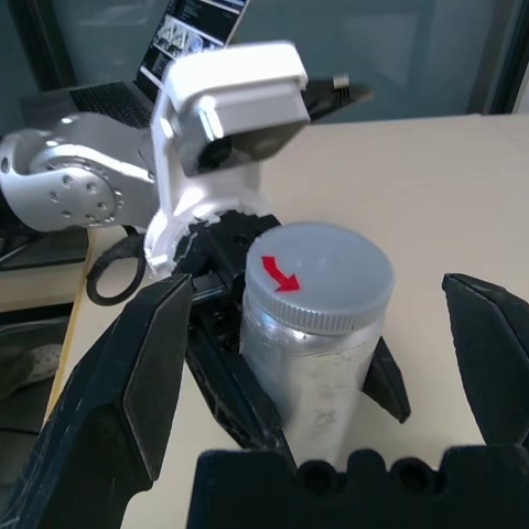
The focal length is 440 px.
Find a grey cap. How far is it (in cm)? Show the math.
Pixel: (317, 276)
Edges: (246, 278), (392, 278)
Size in pixels = 392 - 246 = 146 px
Actual size ≈ 5.0 cm
Distance = focal length · actual size / size in pixels = 440 · 5.0 / 146 = 15.1 cm
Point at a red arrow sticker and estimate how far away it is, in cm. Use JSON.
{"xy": [285, 283], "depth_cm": 14.3}
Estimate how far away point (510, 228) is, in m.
0.476
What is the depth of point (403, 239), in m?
0.459
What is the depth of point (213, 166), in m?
0.196
